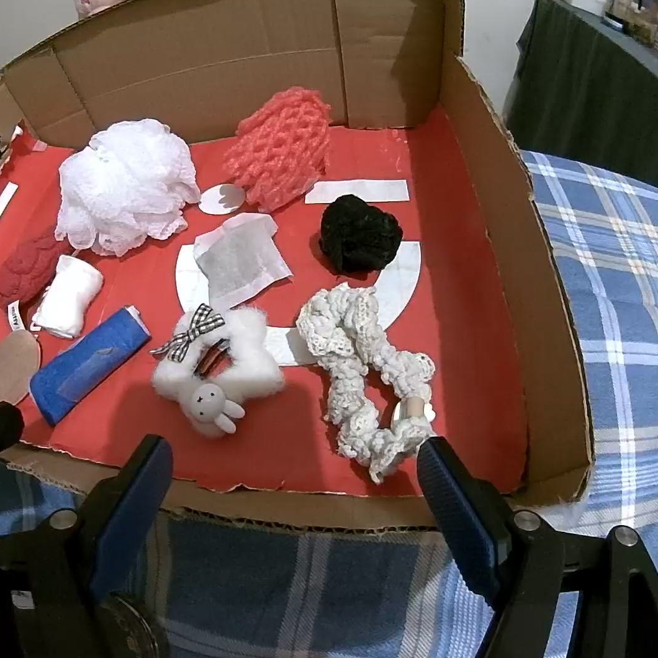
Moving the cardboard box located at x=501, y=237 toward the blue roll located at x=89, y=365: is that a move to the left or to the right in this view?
left
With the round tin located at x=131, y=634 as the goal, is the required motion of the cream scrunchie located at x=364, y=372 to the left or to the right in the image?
left
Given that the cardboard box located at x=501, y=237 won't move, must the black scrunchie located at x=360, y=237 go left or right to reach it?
right
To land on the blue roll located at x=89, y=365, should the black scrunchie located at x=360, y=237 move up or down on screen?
down
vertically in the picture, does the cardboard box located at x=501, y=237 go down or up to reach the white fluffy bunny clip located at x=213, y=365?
down
